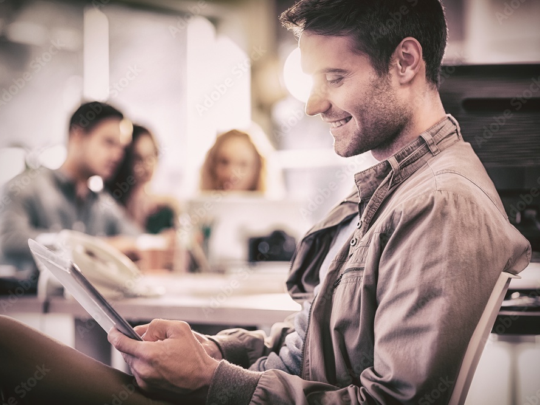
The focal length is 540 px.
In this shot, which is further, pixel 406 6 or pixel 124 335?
pixel 406 6

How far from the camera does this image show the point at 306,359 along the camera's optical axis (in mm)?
1018

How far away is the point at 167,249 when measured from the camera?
3.11m

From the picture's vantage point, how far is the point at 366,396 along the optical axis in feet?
2.80

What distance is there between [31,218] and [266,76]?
3.52 m

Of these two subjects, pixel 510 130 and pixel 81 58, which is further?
pixel 81 58

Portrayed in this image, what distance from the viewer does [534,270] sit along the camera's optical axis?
1.45m

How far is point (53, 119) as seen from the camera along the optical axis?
4.90 meters

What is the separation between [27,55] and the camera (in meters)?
4.70

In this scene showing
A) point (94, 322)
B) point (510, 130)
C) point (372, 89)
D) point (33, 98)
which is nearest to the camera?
point (372, 89)

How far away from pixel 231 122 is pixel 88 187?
286cm

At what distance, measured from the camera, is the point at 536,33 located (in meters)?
3.80

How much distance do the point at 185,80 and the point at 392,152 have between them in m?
4.76

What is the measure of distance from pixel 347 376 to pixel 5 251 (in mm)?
2151

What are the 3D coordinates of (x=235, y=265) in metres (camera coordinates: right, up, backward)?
(-0.17, -0.31, -2.69)

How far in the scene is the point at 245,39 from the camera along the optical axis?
5.94 meters

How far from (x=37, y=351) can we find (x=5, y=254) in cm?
184

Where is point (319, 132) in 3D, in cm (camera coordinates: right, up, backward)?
(51, 73, -559)

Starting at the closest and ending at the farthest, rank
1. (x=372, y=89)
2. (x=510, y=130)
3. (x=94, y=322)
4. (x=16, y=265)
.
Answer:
(x=372, y=89) → (x=510, y=130) → (x=94, y=322) → (x=16, y=265)

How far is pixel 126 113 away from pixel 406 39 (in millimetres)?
4453

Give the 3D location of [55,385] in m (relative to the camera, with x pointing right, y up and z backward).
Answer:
(-0.37, -0.31, -0.92)

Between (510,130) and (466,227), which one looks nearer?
(466,227)

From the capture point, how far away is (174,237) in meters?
3.51
